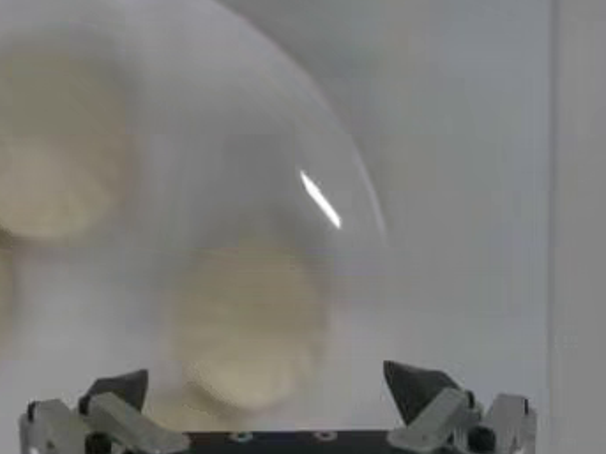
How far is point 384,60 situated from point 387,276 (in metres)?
0.124

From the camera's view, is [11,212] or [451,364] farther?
[451,364]

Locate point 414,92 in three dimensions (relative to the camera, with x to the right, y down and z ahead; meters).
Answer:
(0.064, -0.078, 0.351)

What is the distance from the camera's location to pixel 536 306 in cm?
39.5

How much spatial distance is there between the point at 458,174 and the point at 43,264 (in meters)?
0.244

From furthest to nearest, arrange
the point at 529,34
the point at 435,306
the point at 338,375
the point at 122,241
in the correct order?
the point at 529,34 > the point at 435,306 > the point at 338,375 > the point at 122,241

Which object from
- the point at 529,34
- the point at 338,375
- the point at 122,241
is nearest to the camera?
the point at 122,241

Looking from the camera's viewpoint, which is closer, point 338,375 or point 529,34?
point 338,375

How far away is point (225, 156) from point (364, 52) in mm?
108

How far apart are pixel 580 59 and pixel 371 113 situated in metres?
0.172

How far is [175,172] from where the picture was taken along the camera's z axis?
27.8cm

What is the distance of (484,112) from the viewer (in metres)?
0.376

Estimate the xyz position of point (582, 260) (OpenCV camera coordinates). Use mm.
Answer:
(185, 23, 407)

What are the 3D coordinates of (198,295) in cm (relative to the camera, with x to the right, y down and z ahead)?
(-5.1, 3.4, 28.1)

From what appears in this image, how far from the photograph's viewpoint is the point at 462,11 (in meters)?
0.370

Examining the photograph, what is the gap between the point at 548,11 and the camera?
404 millimetres

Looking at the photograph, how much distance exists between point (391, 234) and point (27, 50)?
0.211 metres

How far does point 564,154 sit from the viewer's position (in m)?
0.403

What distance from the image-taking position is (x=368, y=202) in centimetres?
30.8

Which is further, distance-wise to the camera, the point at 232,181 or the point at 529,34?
the point at 529,34

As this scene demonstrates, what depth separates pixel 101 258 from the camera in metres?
0.261

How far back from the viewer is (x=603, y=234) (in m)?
0.419

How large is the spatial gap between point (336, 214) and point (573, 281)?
193 millimetres
